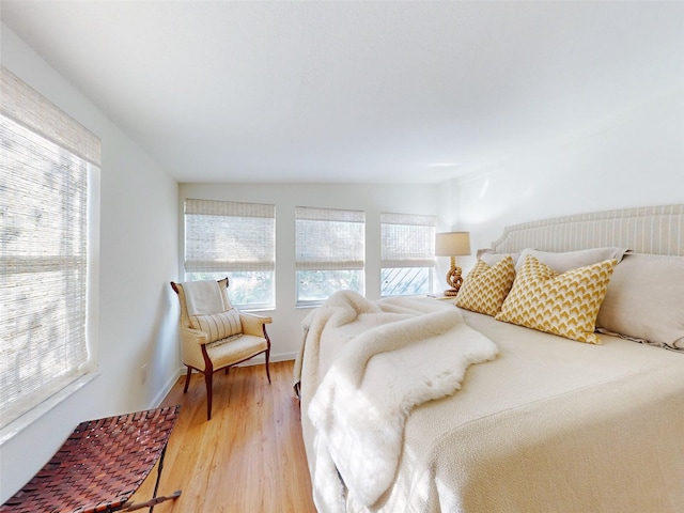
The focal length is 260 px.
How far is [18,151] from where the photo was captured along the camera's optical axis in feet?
3.44

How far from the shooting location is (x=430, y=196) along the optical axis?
3830 millimetres

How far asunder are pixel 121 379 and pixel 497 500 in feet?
7.00

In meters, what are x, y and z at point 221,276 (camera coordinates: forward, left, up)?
(3.14, 1.43, -0.24)

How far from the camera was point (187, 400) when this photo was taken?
2363mm

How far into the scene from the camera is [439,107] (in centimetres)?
170

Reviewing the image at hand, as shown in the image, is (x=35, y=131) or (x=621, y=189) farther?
(x=621, y=189)

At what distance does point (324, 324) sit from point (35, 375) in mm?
1329

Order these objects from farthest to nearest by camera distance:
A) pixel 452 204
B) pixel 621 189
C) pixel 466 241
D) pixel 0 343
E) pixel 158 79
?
pixel 452 204
pixel 466 241
pixel 621 189
pixel 158 79
pixel 0 343

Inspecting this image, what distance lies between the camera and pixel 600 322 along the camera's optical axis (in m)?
1.52

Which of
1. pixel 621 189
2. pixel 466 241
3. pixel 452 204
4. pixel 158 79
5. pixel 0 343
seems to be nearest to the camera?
pixel 0 343

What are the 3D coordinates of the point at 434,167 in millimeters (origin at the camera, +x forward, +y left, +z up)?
(2949, -1032, 996)

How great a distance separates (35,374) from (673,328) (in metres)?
2.93

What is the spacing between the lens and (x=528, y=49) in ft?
4.02

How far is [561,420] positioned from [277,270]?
2.87 meters

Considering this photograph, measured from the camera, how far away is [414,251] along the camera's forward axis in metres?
3.78

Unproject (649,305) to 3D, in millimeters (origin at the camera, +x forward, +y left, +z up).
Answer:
(1372, -1596, -253)

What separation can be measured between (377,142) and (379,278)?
6.21 ft

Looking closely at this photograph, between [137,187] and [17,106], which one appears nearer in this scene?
[17,106]

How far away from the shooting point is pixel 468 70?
1.35m

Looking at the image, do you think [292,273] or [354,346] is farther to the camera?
[292,273]

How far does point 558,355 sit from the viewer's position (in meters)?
1.17

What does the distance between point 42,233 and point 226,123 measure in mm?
1111
